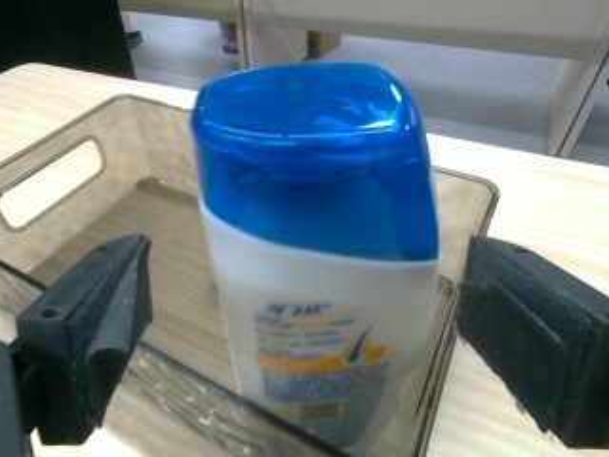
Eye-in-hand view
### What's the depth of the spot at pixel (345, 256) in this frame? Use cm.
8.5 centimetres

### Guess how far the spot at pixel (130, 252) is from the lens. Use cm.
8.5 centimetres

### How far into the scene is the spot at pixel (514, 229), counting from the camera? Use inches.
11.7 inches

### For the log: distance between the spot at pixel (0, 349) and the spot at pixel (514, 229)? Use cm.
30.5 centimetres

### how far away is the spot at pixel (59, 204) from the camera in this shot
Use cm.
27.2 centimetres

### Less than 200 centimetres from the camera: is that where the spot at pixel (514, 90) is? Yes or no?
yes

